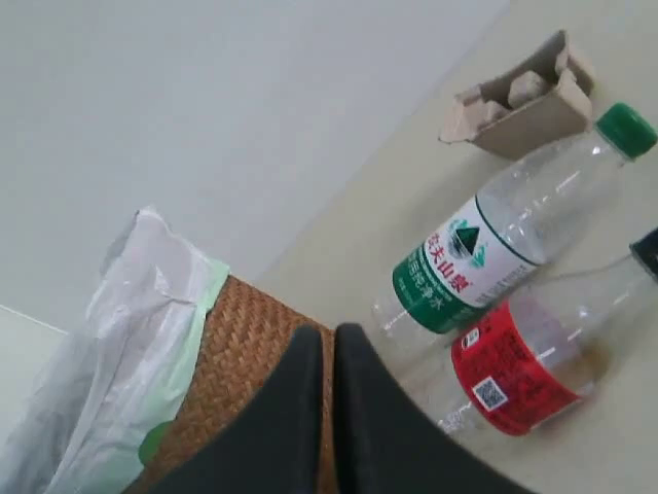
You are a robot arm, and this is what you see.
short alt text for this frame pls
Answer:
Gripper view of bottles, small box and woven container
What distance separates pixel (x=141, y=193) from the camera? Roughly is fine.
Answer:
82 centimetres.
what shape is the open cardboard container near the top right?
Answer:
It's a small rectangular box with an open top.
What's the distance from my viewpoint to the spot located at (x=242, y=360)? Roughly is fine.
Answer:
40 centimetres.
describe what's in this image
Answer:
Two clear plastic bottles lie on a pale surface near a small open cardboard box and a brown woven container with a whitish plastic bag over its edge, with dark gripper fingers at the bottom.
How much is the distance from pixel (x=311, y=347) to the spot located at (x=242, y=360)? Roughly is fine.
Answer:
31 centimetres.
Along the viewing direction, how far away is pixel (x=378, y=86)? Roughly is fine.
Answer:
67 centimetres.
